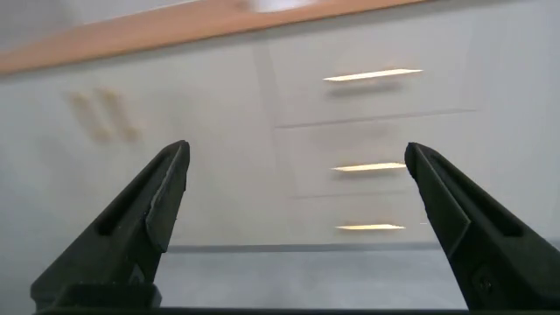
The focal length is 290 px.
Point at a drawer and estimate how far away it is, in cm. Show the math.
Position in the image: (415, 38)
Edge pixels: (274, 72), (480, 54)
Apparent size = √((480 − 274)² + (72 − 54)²) = 207 px
Real size ≈ 36.9 cm
Depth = focal length × real size ÷ apparent size = 290 × 36.9 ÷ 207 = 51.7 cm
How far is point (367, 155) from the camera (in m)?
0.649
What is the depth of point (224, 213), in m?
0.845
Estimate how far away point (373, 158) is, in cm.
65.2
